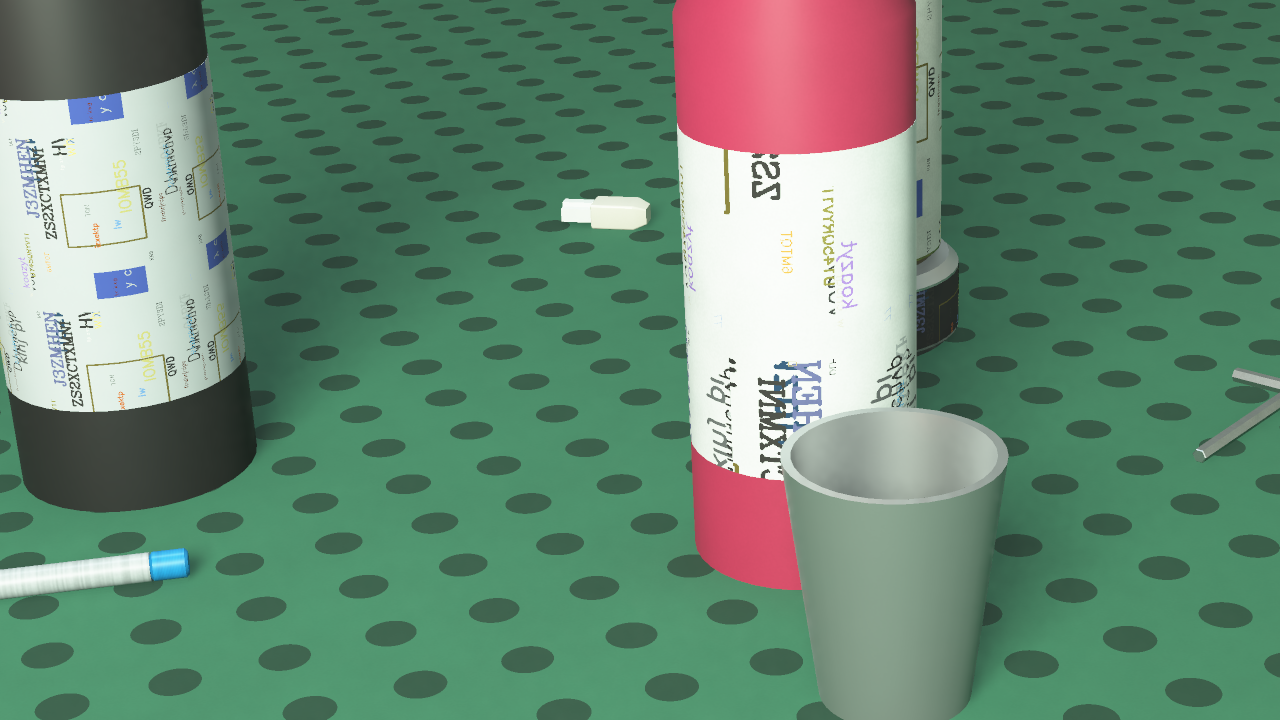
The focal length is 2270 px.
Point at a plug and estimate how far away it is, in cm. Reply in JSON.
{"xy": [608, 212], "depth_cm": 107.8}
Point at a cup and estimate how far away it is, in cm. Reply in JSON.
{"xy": [894, 555], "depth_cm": 63.5}
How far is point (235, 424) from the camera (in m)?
0.84
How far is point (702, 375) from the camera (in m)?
0.74
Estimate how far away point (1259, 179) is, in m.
1.10
